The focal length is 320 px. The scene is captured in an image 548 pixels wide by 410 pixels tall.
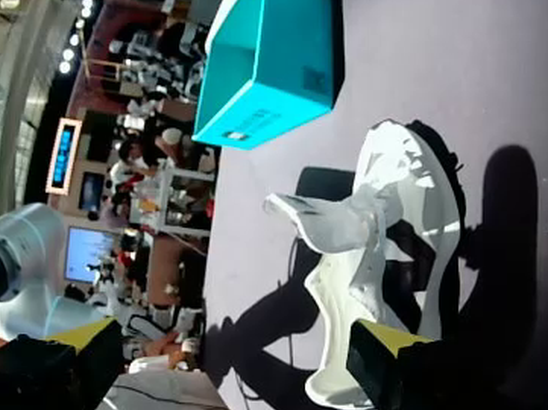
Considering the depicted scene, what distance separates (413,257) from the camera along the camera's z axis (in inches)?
10.18

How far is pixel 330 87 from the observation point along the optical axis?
494 mm

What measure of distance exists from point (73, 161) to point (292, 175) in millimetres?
6467

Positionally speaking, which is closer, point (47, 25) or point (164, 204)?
point (164, 204)

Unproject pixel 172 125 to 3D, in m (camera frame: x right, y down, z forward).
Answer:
(-1.011, -0.809, 3.040)

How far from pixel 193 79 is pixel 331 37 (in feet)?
14.396

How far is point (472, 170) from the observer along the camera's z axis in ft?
0.878

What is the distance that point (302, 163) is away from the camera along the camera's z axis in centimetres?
56.0

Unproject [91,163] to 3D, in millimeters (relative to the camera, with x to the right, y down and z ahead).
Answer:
(-3645, -861, 5669)

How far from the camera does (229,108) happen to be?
0.533 metres

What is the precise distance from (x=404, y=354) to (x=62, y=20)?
7060 millimetres

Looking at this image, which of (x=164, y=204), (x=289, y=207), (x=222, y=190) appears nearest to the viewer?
(x=289, y=207)

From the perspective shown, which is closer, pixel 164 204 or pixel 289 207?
pixel 289 207

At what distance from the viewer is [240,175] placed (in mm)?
833

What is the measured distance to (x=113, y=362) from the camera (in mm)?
93

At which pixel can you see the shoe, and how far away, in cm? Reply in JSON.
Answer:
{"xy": [375, 252], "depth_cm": 25.5}

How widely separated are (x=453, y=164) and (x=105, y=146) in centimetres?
662.8

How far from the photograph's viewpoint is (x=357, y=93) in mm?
443
